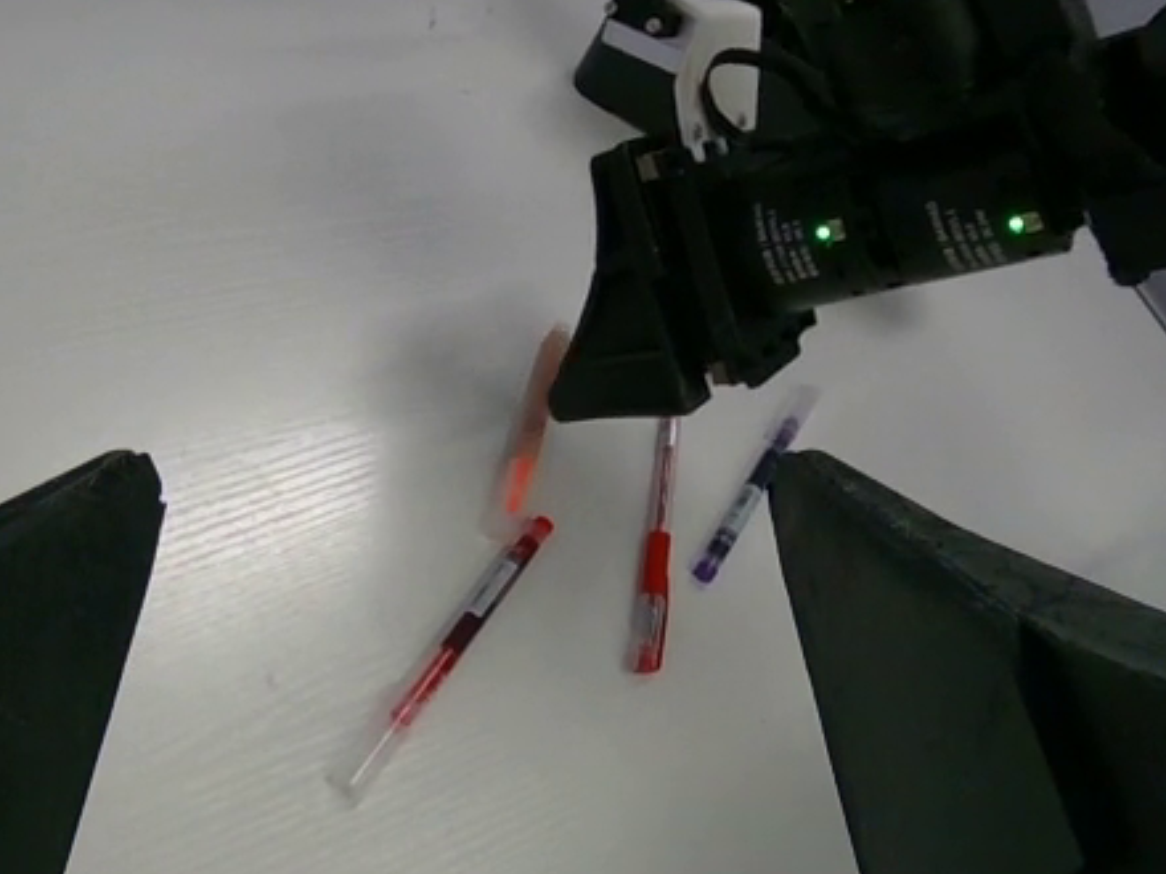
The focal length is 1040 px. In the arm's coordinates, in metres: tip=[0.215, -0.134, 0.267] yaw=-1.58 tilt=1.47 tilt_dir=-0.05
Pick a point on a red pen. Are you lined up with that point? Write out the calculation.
Red pen: at (504, 573)
Spot straight below the gripper: (213, 788)
Gap right in the picture ≈ 0.104 m
Gap up in the picture ≈ 0.091 m
Picture right, in the arm's axes = (cos(yaw), sin(yaw)) = (cos(-1.58), sin(-1.58)) = (-0.009, -1.000)
Picture up, in the arm's axes = (-sin(yaw), cos(yaw)) = (1.000, -0.009)
Move = gap right · picture right + gap up · picture up = 0.104 · (-0.009, -1.000) + 0.091 · (1.000, -0.009) = (0.090, -0.105) m
Target = tip + move = (0.215, -0.134) + (0.090, -0.105) = (0.305, -0.239) m
Length of the move = √(0.090² + (-0.105)²) = 0.138 m
Lined up (within 0.02 m)? 0.138 ≥ 0.02, so no
